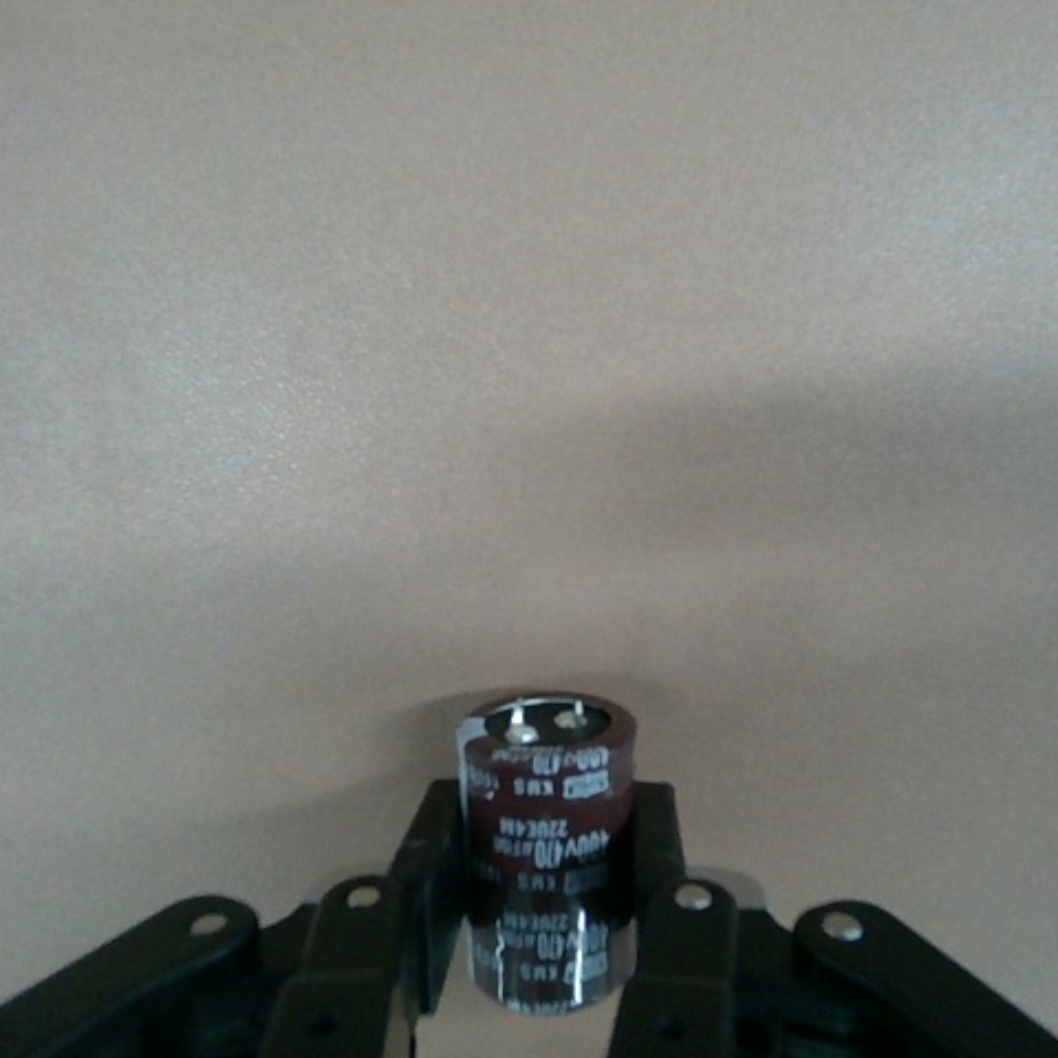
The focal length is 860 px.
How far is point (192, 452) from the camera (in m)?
0.166
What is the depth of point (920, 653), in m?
0.173
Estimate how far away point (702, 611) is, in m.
0.171
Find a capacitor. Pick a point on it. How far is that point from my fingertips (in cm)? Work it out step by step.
Where the fingertips would meet: pixel (548, 861), depth ≈ 16.4 cm
Capacitor: pixel (541, 847), depth ≈ 12.7 cm
Ahead = object depth − fingertip depth = 12.7 − 16.4 = -3.7 cm
Right of the fingertips ≈ 0.1 cm
Down from the fingertips ≈ -1.6 cm
Straight-line distance = √(ahead² + right² + down²) = √((-3.7)² + 0.1² + (-1.6)²) = 4.0 cm
